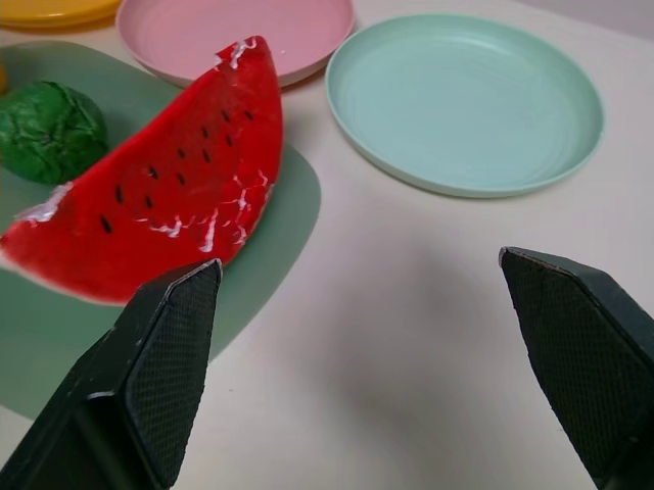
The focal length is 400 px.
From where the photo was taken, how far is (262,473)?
17.1 cm

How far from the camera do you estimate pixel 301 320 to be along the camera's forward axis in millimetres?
210

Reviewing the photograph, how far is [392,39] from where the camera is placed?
0.333 meters

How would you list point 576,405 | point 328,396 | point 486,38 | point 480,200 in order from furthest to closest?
point 486,38 → point 480,200 → point 328,396 → point 576,405

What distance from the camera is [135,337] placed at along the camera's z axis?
6.3cm

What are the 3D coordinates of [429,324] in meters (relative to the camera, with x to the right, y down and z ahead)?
(0.056, 0.041, 0.208)

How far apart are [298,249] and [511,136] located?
0.172 metres

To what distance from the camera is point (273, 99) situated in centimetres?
23.0

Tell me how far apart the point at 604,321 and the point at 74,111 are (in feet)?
0.851

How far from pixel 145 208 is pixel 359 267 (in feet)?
0.375

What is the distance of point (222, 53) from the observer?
0.206 m

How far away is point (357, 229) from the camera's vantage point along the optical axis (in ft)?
0.790

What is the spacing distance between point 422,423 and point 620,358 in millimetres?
136

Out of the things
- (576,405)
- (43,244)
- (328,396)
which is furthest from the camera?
(328,396)

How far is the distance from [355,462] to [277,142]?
6.69 inches

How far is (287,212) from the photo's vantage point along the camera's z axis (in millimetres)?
245

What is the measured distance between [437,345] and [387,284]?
0.042 m

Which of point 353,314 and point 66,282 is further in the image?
point 353,314

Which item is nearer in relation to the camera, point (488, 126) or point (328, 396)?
point (328, 396)

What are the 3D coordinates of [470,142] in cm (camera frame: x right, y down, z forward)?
(10.2, -7.1, 27.6)

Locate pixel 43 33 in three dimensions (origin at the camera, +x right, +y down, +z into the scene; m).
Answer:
(-0.239, -0.182, 0.343)

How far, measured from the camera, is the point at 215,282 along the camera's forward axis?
0.321 feet

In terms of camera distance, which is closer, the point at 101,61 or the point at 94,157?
the point at 94,157
